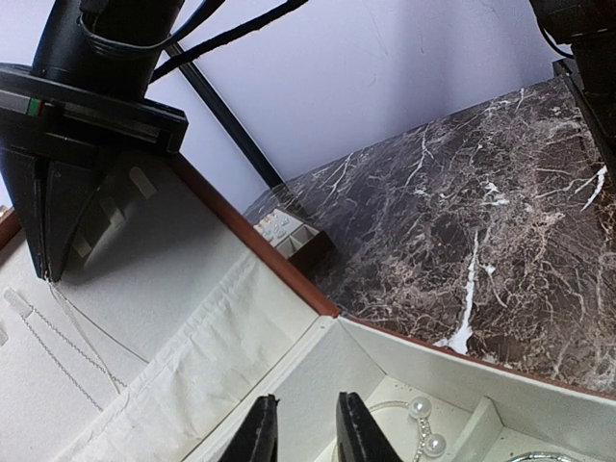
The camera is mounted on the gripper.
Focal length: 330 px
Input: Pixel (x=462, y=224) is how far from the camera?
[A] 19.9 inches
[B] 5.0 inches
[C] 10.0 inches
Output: C
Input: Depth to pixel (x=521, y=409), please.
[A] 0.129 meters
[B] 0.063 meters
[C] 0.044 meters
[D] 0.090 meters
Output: D
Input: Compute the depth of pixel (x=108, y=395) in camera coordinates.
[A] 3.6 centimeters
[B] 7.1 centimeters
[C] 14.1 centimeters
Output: C
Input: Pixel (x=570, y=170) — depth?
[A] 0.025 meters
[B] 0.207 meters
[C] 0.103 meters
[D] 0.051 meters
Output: B
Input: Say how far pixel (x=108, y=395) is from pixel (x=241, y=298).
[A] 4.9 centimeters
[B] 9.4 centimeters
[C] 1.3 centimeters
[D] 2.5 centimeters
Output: B
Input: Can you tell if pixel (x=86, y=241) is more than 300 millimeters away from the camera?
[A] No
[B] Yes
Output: A
